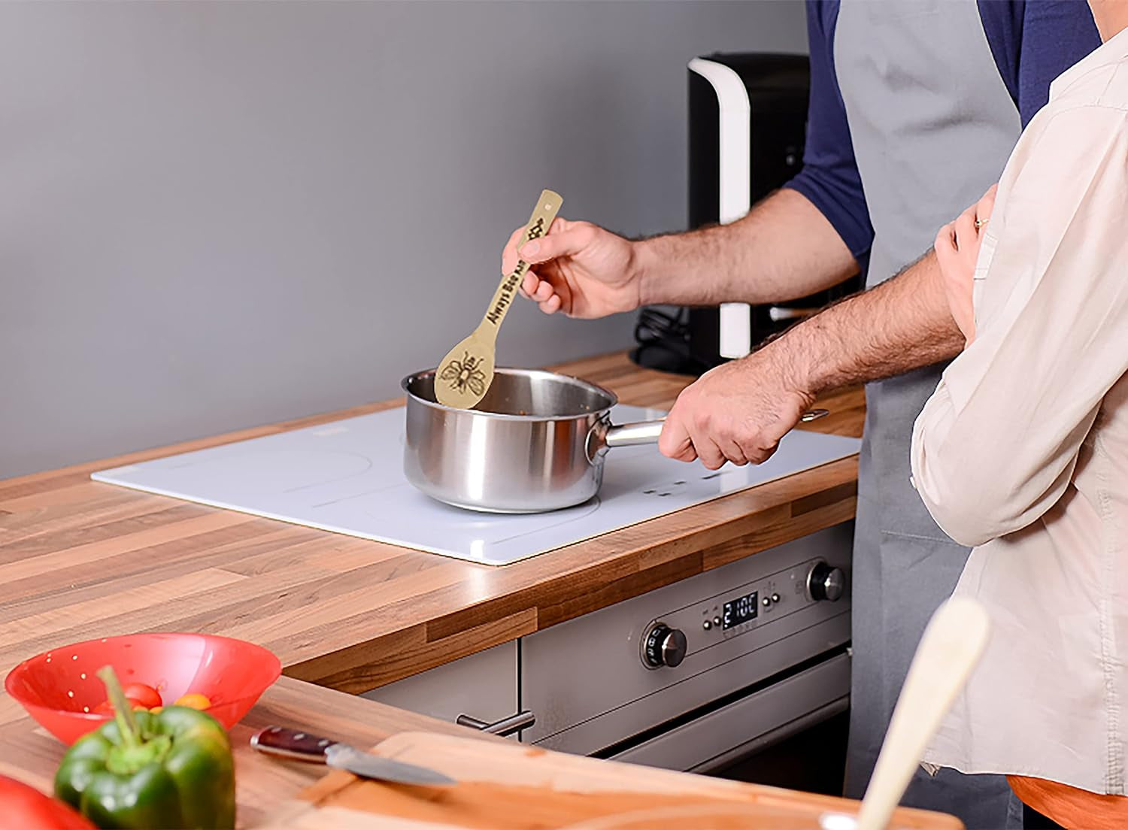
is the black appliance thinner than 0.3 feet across No
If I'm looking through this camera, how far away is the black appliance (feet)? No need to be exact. Approximately 8 feet
